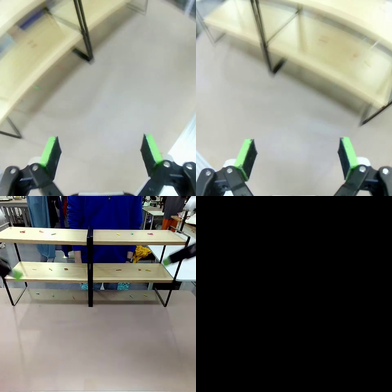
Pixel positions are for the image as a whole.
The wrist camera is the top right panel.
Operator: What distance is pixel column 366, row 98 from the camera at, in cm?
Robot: about 37 centimetres
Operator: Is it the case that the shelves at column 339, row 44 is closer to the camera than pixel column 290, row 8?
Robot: yep
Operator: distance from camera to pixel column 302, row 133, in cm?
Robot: about 50 centimetres
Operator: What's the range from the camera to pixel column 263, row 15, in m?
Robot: about 0.51 metres
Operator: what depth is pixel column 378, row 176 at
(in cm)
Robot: about 8 centimetres
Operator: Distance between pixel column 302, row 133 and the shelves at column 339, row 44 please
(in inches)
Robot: about 13 inches
